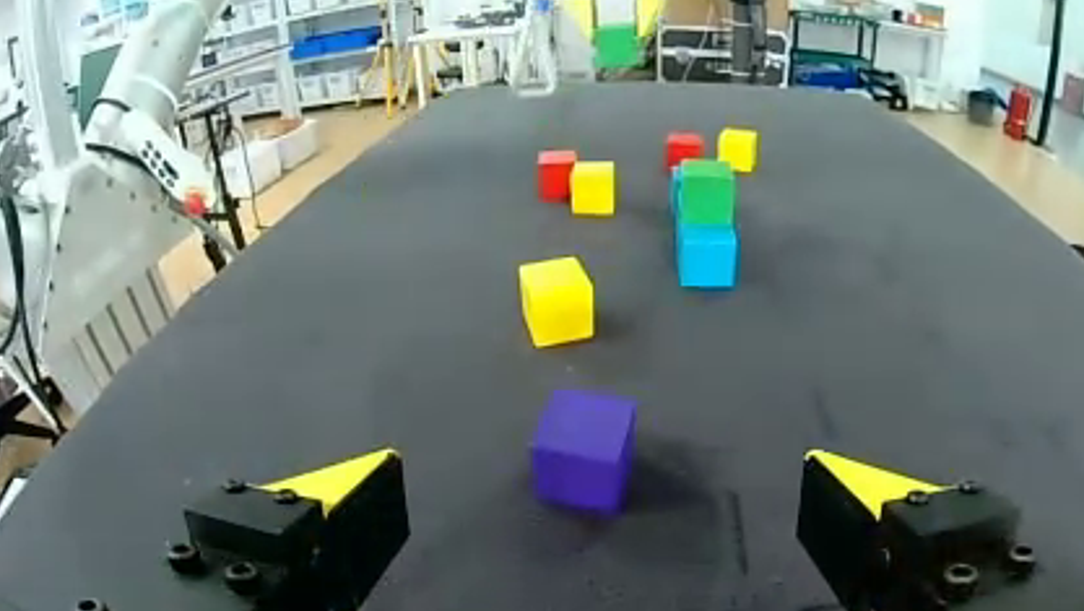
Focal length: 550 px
the purple cube at (586, 435) width, estimated (metres): 0.031
the yellow cube at (557, 292) span across (metres): 0.032
est. distance the yellow cube at (557, 292) to the green cube at (705, 183) (metres): 0.107
true distance the red cube at (557, 167) to the purple cube at (586, 435) (metres): 0.277
estimated depth of the purple cube at (586, 435) (metres): 0.173
